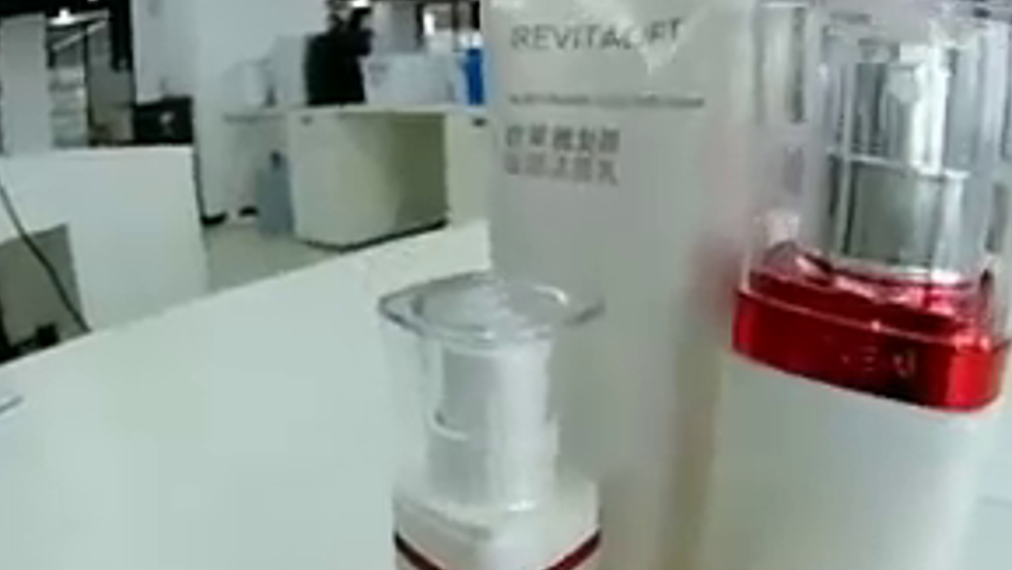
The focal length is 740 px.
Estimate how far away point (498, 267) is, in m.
0.129
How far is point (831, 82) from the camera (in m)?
0.083
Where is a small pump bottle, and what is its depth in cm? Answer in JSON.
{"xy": [495, 557], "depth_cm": 10.5}
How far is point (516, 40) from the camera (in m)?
0.115
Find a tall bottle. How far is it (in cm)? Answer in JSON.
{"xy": [859, 382], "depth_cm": 8.2}
